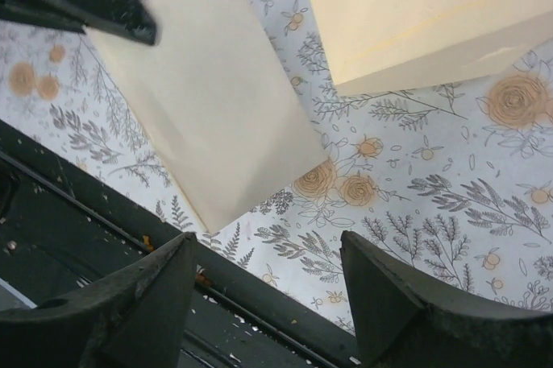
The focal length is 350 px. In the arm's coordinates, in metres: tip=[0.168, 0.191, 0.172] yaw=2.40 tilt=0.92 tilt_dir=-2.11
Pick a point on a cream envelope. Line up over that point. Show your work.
Cream envelope: pixel (203, 84)
Spot straight below the gripper: (319, 219)
Error right in the image ≈ -0.047 m
Error up in the image ≈ 0.082 m
Image right, in the arm's axes = (cos(yaw), sin(yaw)) = (cos(2.40), sin(2.40)) = (-0.737, 0.675)
Image up, in the arm's axes = (-sin(yaw), cos(yaw)) = (-0.675, -0.737)
Move = error right × image right + error up × image up = -0.047 × (-0.737, 0.675) + 0.082 × (-0.675, -0.737) = (-0.021, -0.092) m
New position = tip + move = (0.168, 0.191) + (-0.021, -0.092) = (0.147, 0.099) m
Distance to move = √((-0.021)² + (-0.092)²) = 0.094 m
Lined up before the move (within 0.02 m)? 0.094 ≥ 0.02, so no
